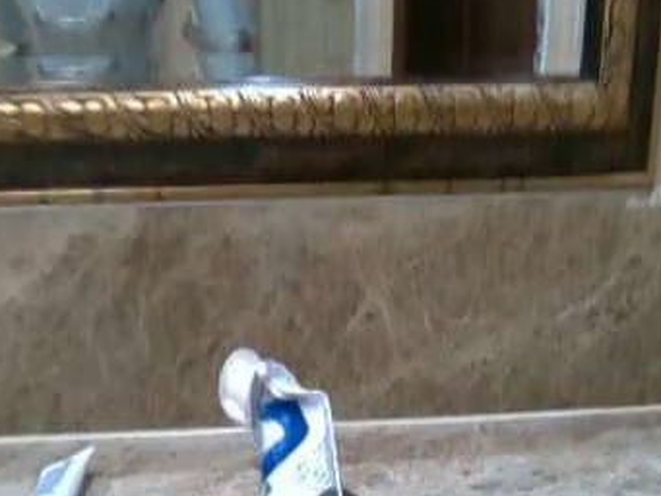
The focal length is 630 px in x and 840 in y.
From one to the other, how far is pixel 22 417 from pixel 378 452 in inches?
9.79

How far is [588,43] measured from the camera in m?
0.447

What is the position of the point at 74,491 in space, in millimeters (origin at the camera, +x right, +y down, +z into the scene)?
(-147, 105, 349)

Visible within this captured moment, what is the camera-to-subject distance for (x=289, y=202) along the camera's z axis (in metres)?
0.431

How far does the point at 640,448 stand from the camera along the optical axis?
0.427 metres

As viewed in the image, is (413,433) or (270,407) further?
(413,433)

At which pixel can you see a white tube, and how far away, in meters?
(285, 440), 0.282 meters

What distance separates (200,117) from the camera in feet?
1.329

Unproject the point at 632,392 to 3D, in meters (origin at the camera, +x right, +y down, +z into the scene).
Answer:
(0.229, 0.083, 0.481)

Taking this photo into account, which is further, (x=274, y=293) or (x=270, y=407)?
(x=274, y=293)

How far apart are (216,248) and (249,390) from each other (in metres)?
0.130

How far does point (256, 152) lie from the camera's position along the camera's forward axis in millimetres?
420

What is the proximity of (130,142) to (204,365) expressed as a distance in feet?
0.405

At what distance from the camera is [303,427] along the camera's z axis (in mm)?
284

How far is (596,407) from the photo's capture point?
47.9 cm

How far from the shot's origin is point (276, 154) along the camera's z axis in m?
0.421

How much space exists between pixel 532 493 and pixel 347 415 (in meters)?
0.134
